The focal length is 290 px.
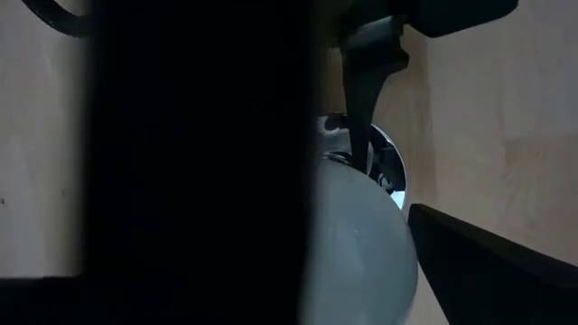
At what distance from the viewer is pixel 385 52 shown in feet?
0.494

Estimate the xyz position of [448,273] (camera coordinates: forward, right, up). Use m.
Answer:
(0.084, 0.045, -0.031)

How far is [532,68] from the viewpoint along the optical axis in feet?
0.700

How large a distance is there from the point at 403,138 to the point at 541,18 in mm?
128

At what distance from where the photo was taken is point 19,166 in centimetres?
29.2

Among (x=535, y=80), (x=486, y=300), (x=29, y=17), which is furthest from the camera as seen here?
(x=29, y=17)

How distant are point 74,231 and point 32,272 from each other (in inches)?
2.75

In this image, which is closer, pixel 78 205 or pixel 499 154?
pixel 499 154

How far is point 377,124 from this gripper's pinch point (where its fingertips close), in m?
0.148

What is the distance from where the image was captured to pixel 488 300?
0.227 ft

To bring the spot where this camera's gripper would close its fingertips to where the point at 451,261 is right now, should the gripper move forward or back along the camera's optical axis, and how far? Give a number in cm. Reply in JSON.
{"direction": "back", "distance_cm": 2.7}

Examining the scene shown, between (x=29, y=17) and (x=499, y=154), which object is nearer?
(x=499, y=154)

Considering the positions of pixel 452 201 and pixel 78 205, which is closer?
pixel 452 201

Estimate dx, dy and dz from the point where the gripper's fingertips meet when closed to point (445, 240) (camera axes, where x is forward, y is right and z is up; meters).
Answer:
(-0.025, 0.035, -0.003)

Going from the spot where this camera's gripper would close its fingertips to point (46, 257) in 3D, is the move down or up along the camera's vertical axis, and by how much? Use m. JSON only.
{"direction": "down", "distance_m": 0.076}

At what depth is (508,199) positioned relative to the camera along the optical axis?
22.2cm

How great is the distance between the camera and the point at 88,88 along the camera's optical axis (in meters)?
0.272

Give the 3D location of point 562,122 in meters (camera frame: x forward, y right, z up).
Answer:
(0.213, 0.199, 0.031)

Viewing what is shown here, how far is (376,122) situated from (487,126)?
83 mm

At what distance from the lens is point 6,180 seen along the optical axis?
0.296m

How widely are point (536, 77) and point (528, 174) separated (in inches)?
2.85

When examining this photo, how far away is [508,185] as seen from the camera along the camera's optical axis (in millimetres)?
221

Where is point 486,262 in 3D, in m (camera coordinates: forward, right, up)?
(0.069, 0.047, -0.023)

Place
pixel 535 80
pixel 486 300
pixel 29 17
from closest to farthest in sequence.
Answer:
1. pixel 486 300
2. pixel 535 80
3. pixel 29 17

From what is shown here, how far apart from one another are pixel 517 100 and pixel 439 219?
0.190m

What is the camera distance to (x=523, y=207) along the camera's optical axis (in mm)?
221

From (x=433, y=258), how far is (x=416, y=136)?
0.519 ft
